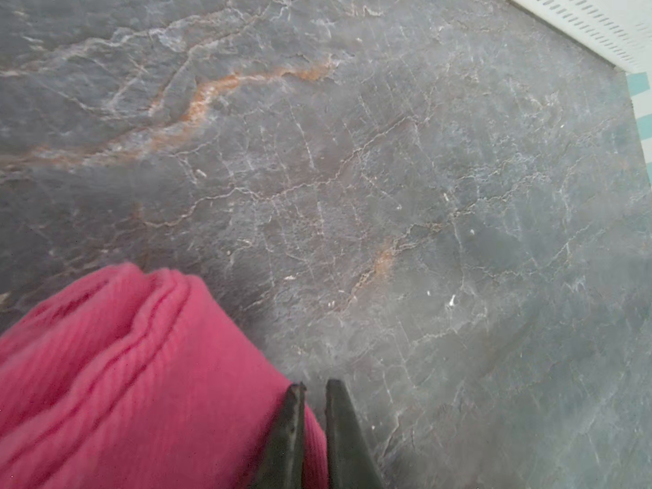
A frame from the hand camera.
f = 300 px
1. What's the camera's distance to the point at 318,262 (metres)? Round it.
Looks like 0.14 metres.
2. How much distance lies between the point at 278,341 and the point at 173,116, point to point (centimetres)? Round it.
About 10 centimetres, straight-line.
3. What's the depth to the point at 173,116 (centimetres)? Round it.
Roughly 12 centimetres from the viewpoint.
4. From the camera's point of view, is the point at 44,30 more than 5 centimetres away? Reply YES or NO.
YES.
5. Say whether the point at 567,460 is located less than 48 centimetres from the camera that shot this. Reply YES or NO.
YES.
